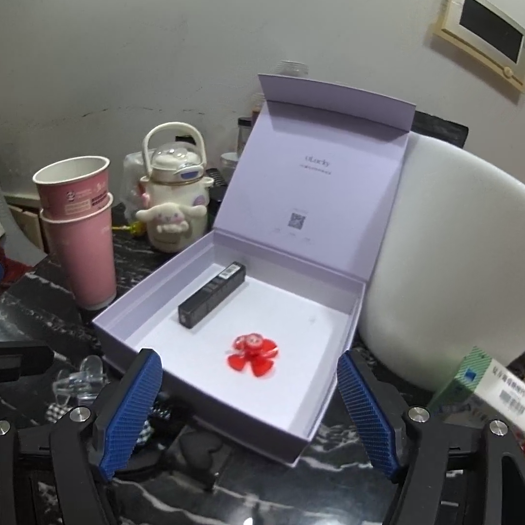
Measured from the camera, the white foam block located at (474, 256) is 8.4 in away.
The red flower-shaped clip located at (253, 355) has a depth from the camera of 12.0 in.
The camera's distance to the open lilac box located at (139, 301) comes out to 12.4 in.
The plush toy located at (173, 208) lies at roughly 15.5 in from the camera.
